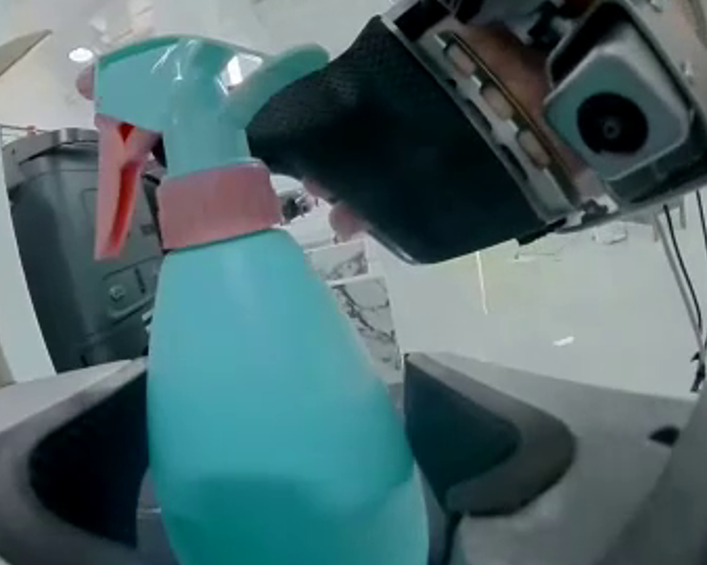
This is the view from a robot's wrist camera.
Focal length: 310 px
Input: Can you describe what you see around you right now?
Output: A teal bottle with pink parts stands upright between two gripper jaws with dark pads. At the upper right is a dark, textured device with a camera lens on it. Behind them are a grey bin on the left and a pale, shiny floor.
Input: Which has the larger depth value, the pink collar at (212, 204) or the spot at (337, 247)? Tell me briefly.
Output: The spot at (337, 247) is more distant.
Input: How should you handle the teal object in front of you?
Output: Hold it upright around its body with a gentle grip, and avoid squeezing the trigger.
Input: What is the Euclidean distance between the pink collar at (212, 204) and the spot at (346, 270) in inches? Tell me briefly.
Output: Approximately 38.3 inches.
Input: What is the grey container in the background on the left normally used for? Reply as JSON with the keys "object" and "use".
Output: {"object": "grey bin", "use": "holding rubbish"}
